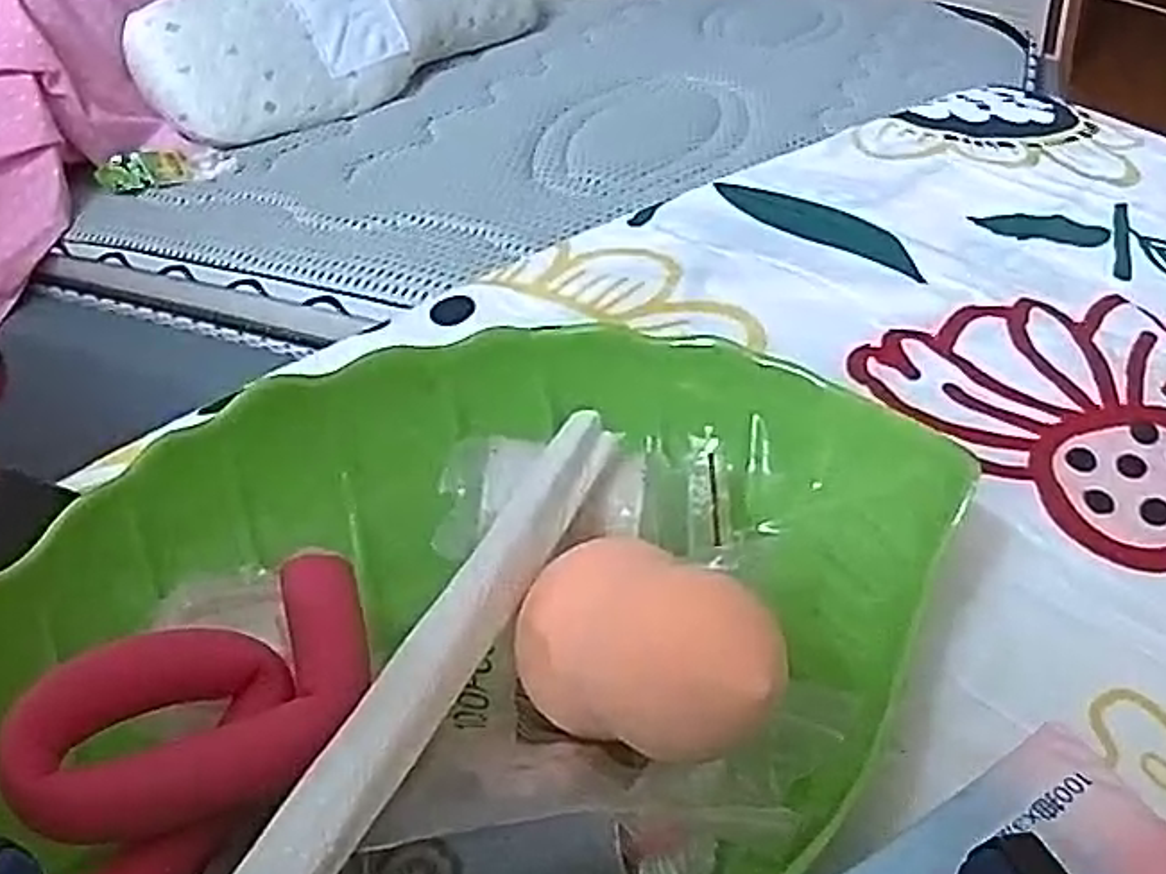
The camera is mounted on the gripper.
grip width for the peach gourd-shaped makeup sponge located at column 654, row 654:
1.3 in.
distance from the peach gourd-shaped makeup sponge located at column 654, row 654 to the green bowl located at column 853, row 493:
3.8 in.
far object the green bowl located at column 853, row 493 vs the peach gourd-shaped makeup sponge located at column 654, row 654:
The green bowl.
